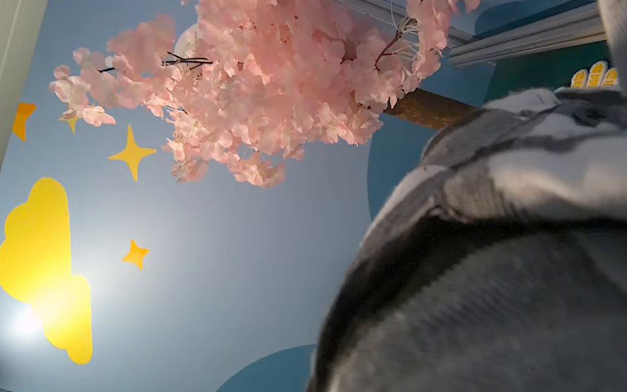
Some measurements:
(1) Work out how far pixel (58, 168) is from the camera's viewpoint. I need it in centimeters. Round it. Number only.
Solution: 99
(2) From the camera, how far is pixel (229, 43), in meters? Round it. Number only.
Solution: 0.53
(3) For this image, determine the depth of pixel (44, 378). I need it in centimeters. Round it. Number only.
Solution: 105
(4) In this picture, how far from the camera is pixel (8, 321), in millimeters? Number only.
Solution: 1028
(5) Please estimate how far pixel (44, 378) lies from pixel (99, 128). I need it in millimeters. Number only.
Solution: 542
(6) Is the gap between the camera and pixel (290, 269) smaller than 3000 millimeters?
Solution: Yes
